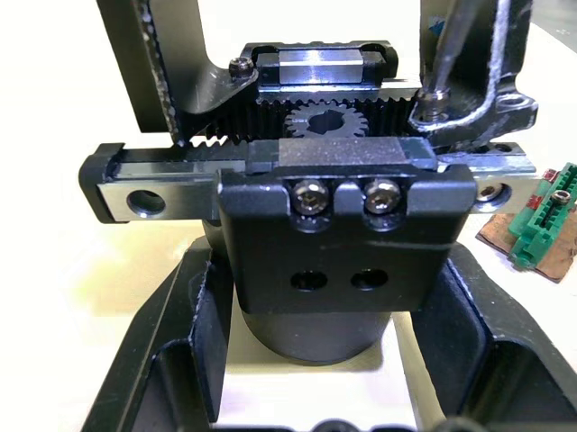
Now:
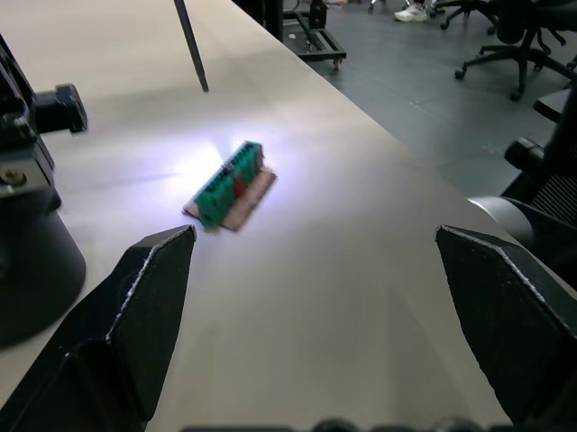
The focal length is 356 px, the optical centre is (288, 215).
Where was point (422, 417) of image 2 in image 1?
out of view
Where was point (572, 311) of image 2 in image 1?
on the gripper
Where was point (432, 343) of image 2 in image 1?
out of view
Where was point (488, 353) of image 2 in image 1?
on the gripper
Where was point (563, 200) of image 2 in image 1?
out of view
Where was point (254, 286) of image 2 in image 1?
out of view
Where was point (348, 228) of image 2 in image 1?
out of view
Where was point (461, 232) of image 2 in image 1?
on the gripper
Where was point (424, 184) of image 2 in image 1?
out of view
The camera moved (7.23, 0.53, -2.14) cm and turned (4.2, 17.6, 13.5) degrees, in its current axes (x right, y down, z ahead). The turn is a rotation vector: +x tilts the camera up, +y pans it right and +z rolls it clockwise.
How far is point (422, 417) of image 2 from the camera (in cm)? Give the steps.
In image 1: out of view, so can't triangulate
Depth ≈ 9.5 cm
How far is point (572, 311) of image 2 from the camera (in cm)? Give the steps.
In image 1: it moves with the camera, so can't triangulate
Depth ≈ 6.1 cm
